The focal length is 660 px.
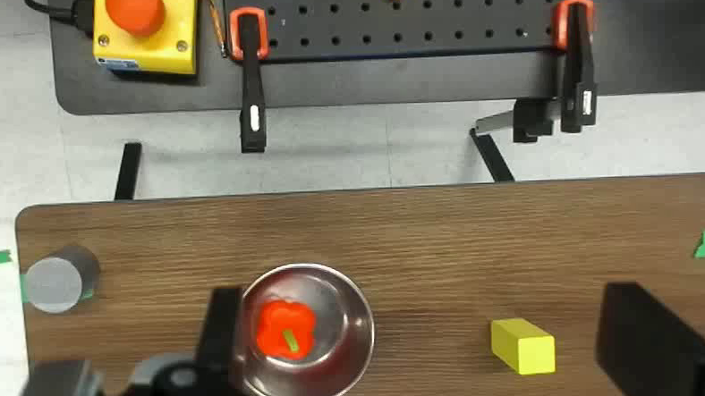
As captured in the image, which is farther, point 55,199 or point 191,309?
point 55,199

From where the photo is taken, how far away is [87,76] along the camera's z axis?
1.747 feet

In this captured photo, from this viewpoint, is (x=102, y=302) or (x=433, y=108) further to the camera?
(x=433, y=108)

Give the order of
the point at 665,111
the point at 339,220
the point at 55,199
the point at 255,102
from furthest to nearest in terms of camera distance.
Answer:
the point at 665,111
the point at 55,199
the point at 339,220
the point at 255,102

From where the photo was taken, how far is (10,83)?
3.879ft

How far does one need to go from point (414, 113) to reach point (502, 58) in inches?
26.92

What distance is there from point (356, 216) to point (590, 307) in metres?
0.227

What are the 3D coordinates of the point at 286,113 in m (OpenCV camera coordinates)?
(-0.124, -0.158, 1.230)

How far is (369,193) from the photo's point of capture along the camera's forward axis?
56.9 cm

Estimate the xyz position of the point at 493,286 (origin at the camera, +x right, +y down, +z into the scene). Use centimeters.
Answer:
(12.4, 7.9, 58.5)

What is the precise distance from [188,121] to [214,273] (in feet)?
2.371

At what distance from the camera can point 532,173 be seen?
1.294 m

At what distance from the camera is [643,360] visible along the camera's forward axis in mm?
143

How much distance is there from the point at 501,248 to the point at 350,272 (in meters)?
0.135

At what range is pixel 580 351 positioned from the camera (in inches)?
23.54

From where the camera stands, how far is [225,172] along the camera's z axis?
1229 mm

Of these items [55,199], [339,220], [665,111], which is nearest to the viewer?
[339,220]

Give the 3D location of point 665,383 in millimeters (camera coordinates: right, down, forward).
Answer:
(63, 38, 135)

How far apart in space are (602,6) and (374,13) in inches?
7.66

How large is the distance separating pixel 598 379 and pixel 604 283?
88 mm

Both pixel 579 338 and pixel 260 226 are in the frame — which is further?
pixel 579 338

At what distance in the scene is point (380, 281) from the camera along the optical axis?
0.571 meters

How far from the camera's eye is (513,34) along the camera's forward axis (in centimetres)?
56.1
